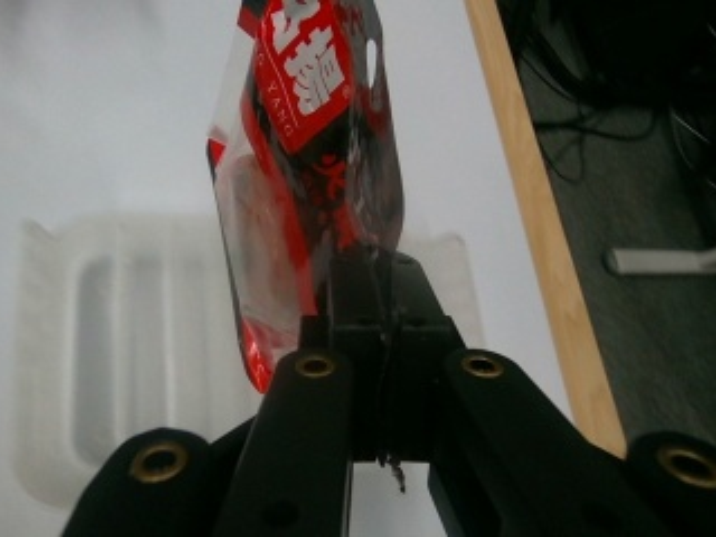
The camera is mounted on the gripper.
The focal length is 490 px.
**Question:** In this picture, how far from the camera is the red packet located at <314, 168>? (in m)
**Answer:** 0.109 metres

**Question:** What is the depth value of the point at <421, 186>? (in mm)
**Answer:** 423 millimetres

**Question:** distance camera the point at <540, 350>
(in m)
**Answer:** 0.421 metres

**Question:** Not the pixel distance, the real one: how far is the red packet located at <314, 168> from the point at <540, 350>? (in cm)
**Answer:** 36.3 centimetres

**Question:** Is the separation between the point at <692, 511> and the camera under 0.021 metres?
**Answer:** No

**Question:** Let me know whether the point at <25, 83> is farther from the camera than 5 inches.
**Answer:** Yes

